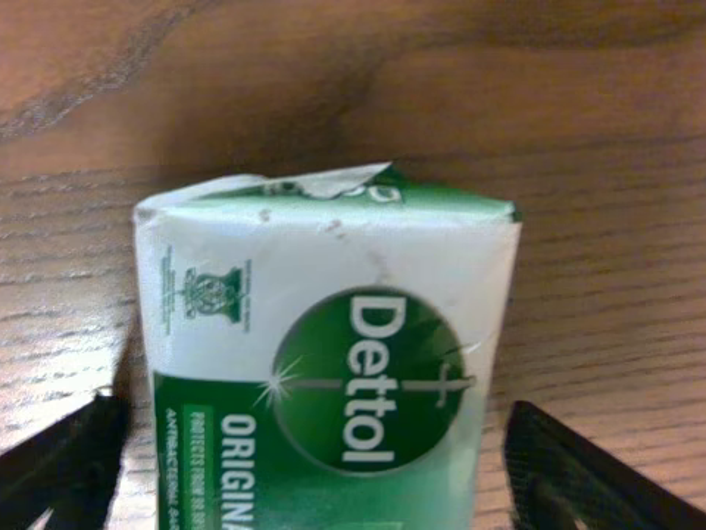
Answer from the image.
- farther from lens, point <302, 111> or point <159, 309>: Point <302, 111>
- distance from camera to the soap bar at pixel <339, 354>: 7 centimetres
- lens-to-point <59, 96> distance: 8 centimetres
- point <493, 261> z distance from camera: 7 centimetres
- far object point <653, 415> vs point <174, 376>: Point <653, 415>
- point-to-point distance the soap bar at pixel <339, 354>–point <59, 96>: 7 centimetres
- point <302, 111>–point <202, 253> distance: 4 centimetres
